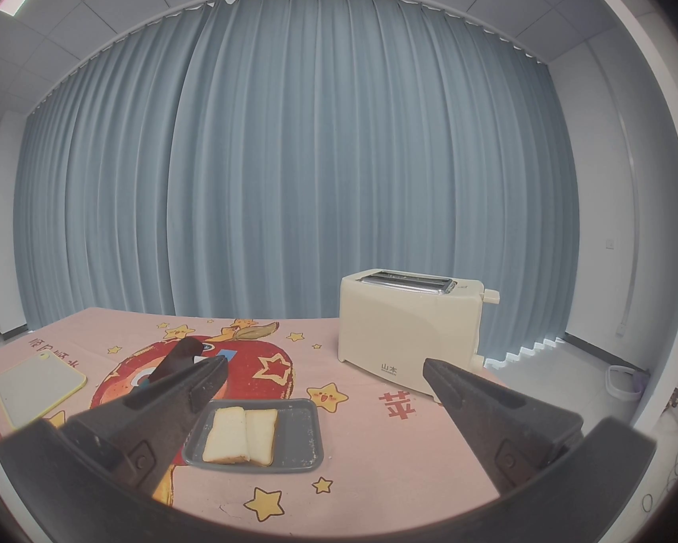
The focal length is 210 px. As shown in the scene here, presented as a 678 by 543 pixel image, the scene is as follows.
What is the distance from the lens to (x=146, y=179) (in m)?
0.825

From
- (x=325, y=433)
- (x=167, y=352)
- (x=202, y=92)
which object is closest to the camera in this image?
(x=325, y=433)

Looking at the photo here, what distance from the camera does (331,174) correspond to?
0.979 metres

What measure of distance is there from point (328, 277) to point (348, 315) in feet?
2.391

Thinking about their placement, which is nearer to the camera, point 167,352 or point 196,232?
point 167,352

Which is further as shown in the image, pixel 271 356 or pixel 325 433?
pixel 271 356

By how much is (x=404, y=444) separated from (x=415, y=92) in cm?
149.7

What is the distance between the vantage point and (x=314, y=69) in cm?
84.7

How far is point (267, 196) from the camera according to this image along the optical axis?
0.961 metres

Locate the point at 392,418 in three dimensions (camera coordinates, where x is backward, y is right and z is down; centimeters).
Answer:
(-24.1, 7.3, 19.8)

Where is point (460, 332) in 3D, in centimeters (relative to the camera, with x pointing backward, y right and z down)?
(-24.0, 15.6, 7.9)

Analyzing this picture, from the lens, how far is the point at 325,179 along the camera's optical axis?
975 mm

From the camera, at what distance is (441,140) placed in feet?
3.295

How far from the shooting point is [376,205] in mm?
1050

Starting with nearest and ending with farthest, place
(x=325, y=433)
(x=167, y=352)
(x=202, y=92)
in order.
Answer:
(x=325, y=433) → (x=167, y=352) → (x=202, y=92)

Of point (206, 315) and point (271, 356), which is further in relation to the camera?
point (206, 315)

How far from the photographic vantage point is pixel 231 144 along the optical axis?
2.887ft

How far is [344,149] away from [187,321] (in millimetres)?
1016

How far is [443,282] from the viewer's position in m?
0.322

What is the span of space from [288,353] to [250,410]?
0.169 m

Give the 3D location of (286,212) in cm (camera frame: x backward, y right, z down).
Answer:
(-98.5, -26.3, -29.4)

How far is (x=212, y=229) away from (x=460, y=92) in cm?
174.5

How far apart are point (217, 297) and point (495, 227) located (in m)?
1.746
